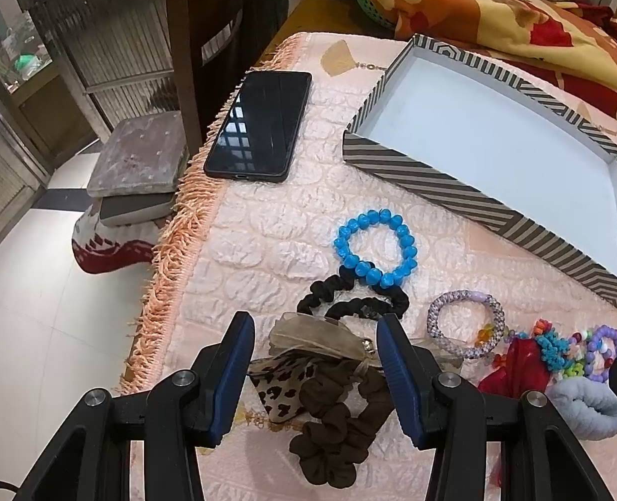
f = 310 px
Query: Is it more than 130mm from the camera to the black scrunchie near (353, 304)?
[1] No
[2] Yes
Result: 2
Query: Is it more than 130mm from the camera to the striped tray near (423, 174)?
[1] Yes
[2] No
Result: 1
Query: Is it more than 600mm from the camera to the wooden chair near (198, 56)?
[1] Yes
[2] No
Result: 2
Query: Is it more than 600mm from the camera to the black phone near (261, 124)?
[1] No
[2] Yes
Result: 1
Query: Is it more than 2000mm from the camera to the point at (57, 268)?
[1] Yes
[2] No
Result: 2
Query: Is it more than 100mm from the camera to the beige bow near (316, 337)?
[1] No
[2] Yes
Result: 2
